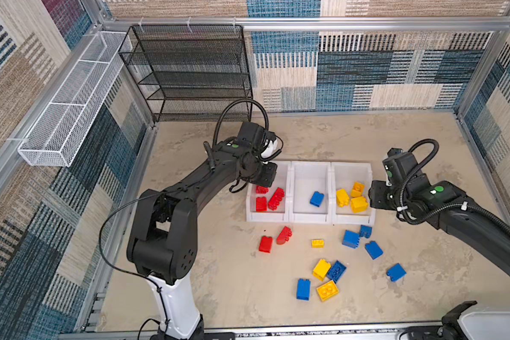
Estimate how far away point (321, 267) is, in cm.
84.6
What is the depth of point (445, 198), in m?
0.584
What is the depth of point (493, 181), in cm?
108.2
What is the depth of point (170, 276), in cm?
49.9
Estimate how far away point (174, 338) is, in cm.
63.3
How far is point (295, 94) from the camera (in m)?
1.204
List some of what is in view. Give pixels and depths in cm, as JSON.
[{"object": "red lego brick upright", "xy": [265, 243], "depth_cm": 92.2}, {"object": "blue lego in bin", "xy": [316, 199], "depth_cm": 99.5}, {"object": "blue lego brick", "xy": [365, 231], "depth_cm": 90.9}, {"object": "red curved lego brick", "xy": [285, 234], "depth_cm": 90.4}, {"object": "blue lego brick open", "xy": [350, 239], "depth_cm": 89.9}, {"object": "blue lego brick", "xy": [374, 251], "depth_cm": 89.3}]
